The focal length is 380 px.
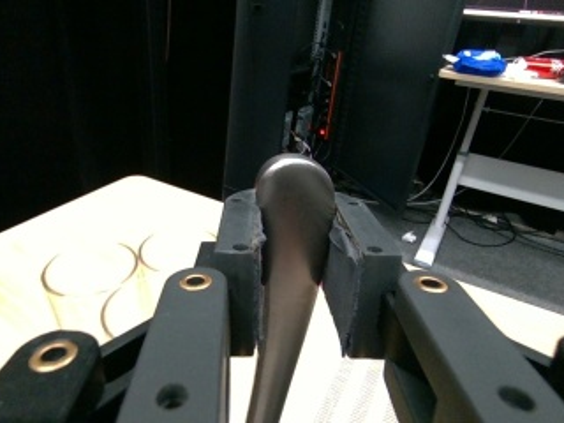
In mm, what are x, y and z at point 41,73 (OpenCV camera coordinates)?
(-729, -420, 1111)

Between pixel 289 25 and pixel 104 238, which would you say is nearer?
pixel 104 238

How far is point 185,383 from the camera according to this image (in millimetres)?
48

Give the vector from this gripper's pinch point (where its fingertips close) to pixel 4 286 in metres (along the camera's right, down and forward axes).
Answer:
(-0.292, 0.072, 0.267)

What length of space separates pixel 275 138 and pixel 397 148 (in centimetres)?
51.5

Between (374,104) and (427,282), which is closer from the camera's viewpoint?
(427,282)

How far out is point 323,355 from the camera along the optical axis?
34.5 cm

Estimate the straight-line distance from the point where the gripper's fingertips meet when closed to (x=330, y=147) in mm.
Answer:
1963

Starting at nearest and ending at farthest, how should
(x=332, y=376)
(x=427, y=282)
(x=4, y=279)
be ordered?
(x=427, y=282) → (x=332, y=376) → (x=4, y=279)

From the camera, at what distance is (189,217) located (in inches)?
20.91

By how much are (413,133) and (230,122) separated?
2.348 ft

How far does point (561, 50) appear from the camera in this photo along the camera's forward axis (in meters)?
1.491

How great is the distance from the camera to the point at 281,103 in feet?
4.839

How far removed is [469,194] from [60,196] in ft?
6.116

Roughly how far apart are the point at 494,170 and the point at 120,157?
59.48 inches

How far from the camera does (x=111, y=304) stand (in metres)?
0.234

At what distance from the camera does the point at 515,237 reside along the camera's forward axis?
1827 mm

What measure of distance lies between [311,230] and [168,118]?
1.472m

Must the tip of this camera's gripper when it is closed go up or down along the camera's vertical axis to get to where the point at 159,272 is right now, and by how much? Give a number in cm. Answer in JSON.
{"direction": "down", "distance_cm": 3.6}

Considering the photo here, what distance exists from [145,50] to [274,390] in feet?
4.536

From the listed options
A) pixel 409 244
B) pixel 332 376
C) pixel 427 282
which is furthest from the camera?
pixel 409 244

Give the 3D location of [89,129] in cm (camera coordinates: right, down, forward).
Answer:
(-67.7, -28.8, 130.1)

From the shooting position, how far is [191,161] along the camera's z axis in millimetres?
1547

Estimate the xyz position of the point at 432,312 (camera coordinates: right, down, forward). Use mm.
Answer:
(25, 17, 64)

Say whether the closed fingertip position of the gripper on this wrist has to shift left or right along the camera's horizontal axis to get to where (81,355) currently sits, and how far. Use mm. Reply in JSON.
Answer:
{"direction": "left", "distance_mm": 32}

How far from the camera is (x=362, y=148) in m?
1.867

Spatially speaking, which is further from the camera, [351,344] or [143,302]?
[143,302]
